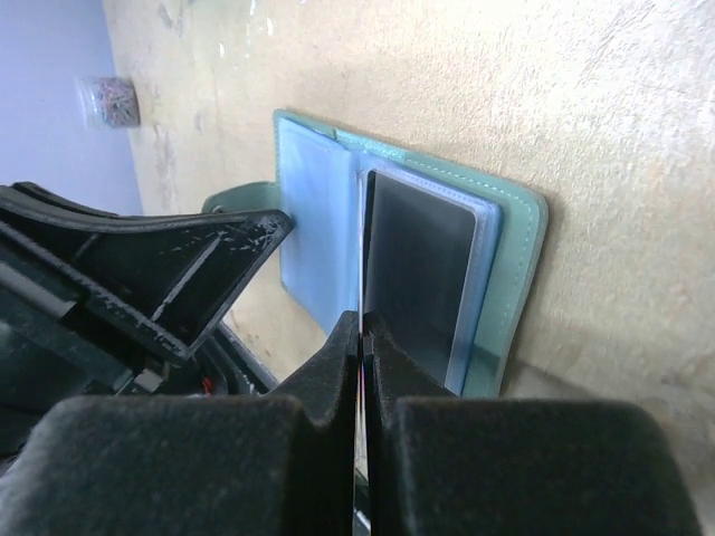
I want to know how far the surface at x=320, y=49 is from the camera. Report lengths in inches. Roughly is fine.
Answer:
7in
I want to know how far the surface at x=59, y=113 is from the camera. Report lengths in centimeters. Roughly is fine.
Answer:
57cm
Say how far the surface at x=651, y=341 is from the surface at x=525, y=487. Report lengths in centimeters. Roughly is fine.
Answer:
9cm
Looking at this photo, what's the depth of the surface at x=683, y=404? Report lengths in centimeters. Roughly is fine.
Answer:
10cm
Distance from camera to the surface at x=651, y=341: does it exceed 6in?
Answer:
no
